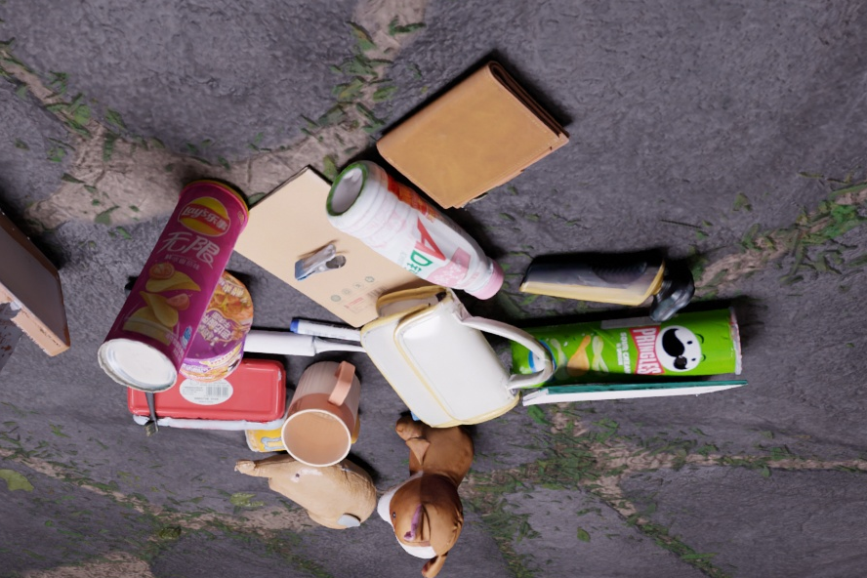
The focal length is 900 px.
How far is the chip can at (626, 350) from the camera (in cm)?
96.3
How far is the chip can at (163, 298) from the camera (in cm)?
81.3
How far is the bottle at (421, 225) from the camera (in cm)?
85.2
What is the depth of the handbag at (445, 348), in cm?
94.0
